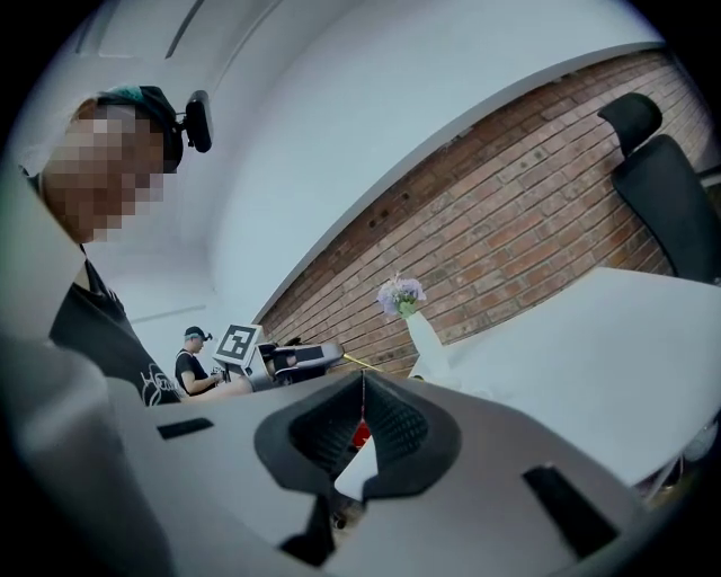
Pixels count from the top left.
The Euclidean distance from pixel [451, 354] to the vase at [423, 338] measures 7.9 inches.
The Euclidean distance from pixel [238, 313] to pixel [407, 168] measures 78.8 inches.
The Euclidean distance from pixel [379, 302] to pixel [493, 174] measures 28.9 inches.
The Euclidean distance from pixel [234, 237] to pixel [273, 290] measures 33.3 inches.
